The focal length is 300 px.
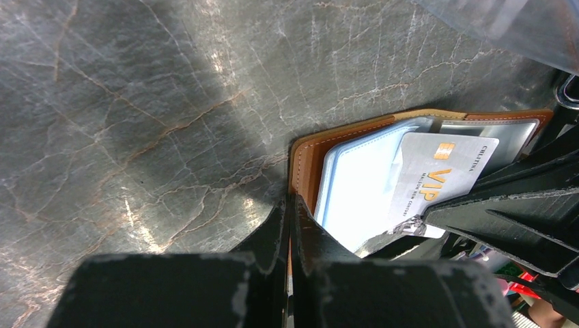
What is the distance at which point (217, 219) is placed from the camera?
5.36 inches

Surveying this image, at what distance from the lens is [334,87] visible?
122mm

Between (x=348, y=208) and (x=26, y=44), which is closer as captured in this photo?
(x=26, y=44)

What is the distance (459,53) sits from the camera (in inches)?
5.80

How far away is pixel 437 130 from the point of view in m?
0.159

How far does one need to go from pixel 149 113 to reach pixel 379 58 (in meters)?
0.092

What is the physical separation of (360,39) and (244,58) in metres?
0.047

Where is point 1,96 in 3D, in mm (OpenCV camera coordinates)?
(-73, -17, 73)

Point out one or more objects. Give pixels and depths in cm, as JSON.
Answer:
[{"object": "card holder", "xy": [304, 154], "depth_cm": 13.4}]

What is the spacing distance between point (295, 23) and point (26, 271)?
0.129 meters

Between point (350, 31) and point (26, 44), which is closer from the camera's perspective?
point (26, 44)

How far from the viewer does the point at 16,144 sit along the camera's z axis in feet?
0.264

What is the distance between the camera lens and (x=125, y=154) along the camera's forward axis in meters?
0.097

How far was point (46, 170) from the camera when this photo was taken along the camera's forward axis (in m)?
0.088

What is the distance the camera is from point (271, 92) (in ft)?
0.359

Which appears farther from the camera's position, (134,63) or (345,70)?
(345,70)

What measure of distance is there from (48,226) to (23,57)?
2.26 inches

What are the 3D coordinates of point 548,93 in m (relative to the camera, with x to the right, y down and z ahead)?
(0.199, -0.056, 0.229)
